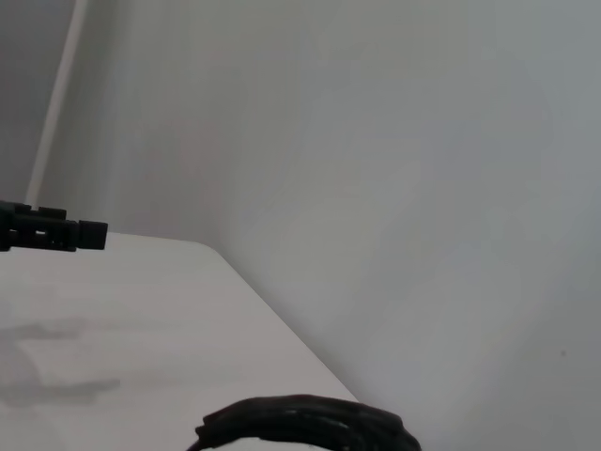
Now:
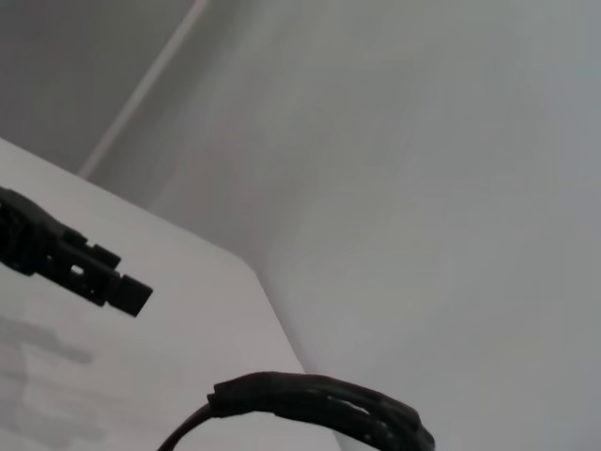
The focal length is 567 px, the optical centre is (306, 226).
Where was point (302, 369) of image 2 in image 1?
[284, 323]
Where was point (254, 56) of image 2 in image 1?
[144, 39]
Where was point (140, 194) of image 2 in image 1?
[85, 211]
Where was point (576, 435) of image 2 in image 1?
[532, 297]
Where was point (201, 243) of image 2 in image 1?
[151, 240]
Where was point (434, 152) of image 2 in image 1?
[338, 80]
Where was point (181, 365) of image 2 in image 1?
[162, 359]
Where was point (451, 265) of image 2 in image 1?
[384, 182]
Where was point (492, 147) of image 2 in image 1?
[388, 58]
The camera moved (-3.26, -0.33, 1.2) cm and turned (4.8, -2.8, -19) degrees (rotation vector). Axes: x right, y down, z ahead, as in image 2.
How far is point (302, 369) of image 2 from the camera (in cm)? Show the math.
Match in image 1: (284, 323)
Lens distortion: small
Corrected for the turn = (284, 323) rotated by (-4.8, 2.8, 19) degrees = (272, 363)
Shift in x = 272 - 302 = -30 px
Pixels from centre = 272 - 306 = -34 px
Depth = (focal length * move right - pixels from centre * move ahead) / shift = (567 * (-3.26) - (-34) * 1.2) / (-30) = (-1848.42 - (-40.8)) / (-30) = -1807.62 / (-30) = 60.3 cm
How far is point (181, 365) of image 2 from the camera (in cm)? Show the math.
Match in image 1: (162, 359)
Lens distortion: small
Corrected for the turn = (162, 359) rotated by (-4.8, 2.8, 19) degrees = (145, 357)
Shift in x = 145 - 181 = -36 px
Pixels from centre = 145 - 306 = -161 px
Depth = (focal length * move right - pixels from centre * move ahead) / shift = (567 * (-3.26) - (-161) * 1.2) / (-36) = (-1848.42 - (-193.2)) / (-36) = -1655.22 / (-36) = 46.0 cm
